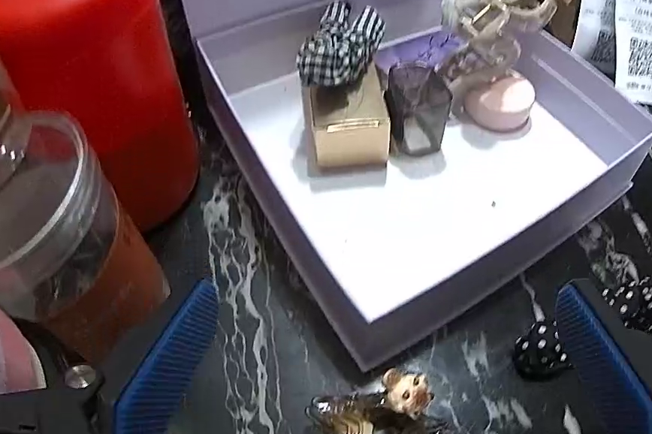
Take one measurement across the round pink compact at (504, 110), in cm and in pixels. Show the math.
True size ≈ 3.7 cm
Edges: (492, 82), (513, 130)
Size in the image = √((513 − 492)² + (130 − 82)²) = 52 px
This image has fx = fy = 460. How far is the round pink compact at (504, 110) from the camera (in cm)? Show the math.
Depth = focal length × true size / size in the image = 460 × 3.7 / 52 = 32.7 cm
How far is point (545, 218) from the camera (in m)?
0.208
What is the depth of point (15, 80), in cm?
14.4
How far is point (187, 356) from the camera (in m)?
0.093
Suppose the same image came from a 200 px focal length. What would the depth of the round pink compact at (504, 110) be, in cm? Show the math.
Depth = focal length × true size / size in the image = 200 × 3.7 / 52 = 14.2 cm
